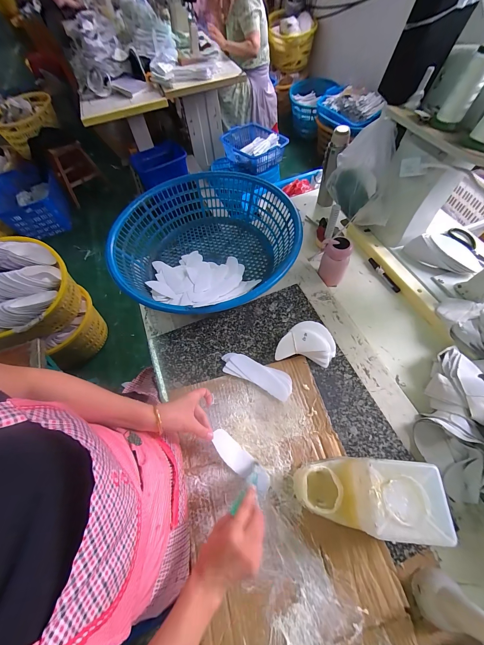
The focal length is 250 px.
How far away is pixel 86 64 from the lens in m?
1.398

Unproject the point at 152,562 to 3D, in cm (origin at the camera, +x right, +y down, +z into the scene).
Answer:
(-12.6, 33.7, 35.7)

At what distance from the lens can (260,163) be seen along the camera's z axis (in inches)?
69.37

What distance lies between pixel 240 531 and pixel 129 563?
168 millimetres

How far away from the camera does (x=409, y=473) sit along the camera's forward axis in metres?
0.392

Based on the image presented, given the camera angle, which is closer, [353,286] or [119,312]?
[353,286]

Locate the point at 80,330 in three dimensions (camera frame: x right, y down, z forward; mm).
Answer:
(-850, 44, 1336)

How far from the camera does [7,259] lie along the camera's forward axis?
1027mm

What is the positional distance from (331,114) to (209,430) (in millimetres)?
2600

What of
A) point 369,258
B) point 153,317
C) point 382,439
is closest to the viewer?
point 382,439

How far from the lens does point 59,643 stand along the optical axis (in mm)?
182

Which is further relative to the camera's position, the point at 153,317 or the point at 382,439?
the point at 153,317

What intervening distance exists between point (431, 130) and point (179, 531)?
2.939 ft

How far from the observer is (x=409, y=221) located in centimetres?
72.2

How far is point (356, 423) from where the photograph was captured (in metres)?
0.544

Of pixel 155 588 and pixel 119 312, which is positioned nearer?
pixel 155 588

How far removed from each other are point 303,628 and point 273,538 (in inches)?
4.54

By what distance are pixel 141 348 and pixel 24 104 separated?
1960 millimetres

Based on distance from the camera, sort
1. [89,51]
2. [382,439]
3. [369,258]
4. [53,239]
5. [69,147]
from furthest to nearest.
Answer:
[53,239], [69,147], [89,51], [369,258], [382,439]

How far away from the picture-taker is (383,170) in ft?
2.434

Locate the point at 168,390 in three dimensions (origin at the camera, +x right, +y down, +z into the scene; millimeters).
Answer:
(-175, 161, 604)

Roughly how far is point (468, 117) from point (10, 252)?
148.8 cm

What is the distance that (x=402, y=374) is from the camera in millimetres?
624
